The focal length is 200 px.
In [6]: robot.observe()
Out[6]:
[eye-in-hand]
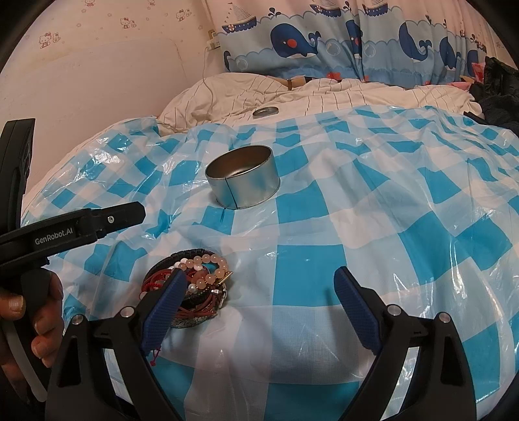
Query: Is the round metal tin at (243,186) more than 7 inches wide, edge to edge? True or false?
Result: false
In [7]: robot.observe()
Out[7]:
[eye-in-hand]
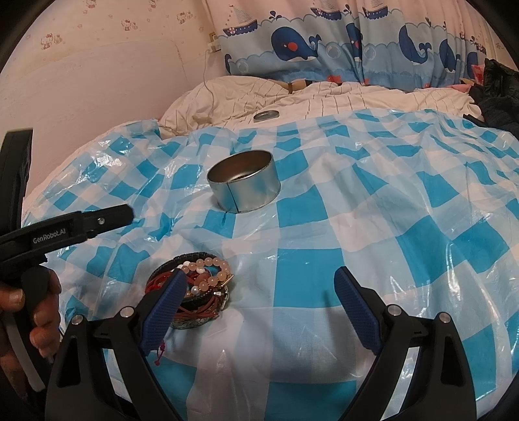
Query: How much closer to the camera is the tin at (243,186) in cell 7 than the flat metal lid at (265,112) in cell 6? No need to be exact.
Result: 17 inches
